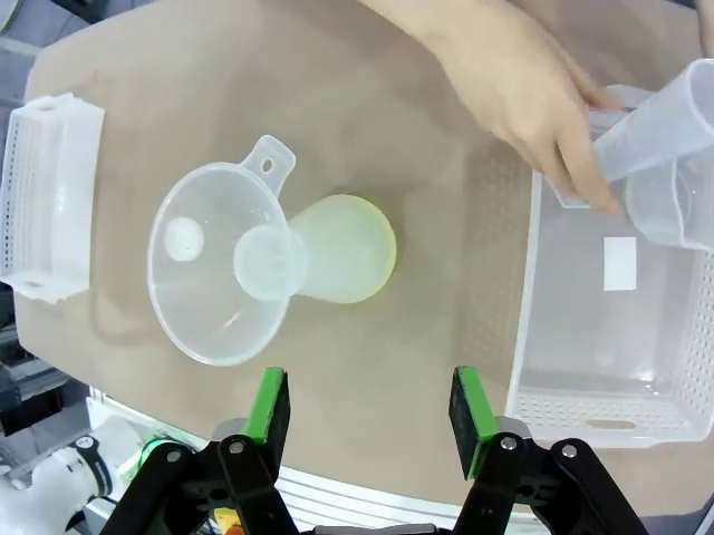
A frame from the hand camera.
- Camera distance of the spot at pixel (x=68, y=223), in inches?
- Depth: 18.0 inches.
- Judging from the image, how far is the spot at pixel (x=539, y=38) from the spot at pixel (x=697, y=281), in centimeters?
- About 29.5 centimeters apart.
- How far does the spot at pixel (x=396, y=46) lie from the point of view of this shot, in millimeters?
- That's 363 millimeters.
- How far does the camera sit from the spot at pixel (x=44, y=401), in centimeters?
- Close to 171.1 centimeters.
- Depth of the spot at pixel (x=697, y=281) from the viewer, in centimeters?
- Its depth is about 30.5 centimeters.
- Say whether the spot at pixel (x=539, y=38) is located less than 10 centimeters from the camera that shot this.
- No.
